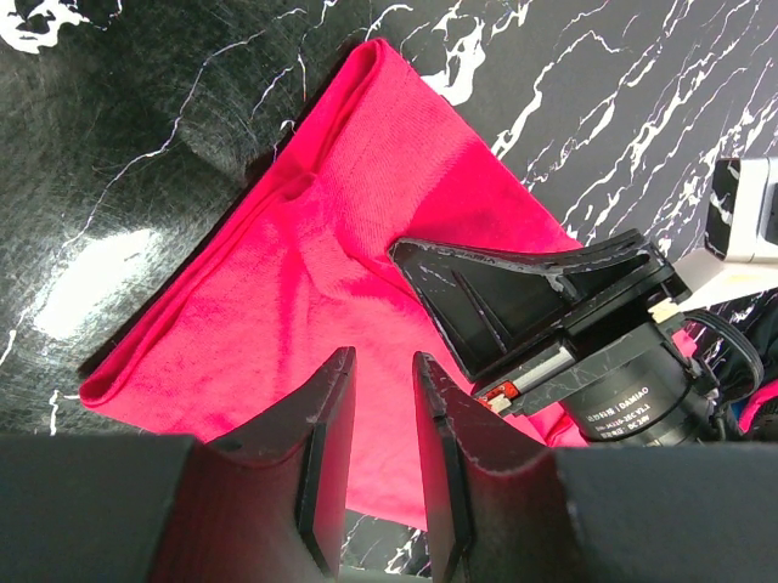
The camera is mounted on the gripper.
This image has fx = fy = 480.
Q1. how far in front of the tool tip is the red cloth located at (296,282), along the approach
(in metres) Leave out the unit.
A1. 0.070

Q2. lateral offset of the red cloth located at (296,282) from the gripper fingers (metres)? Leave out the unit. Use signs: + is right.
A2. -0.044

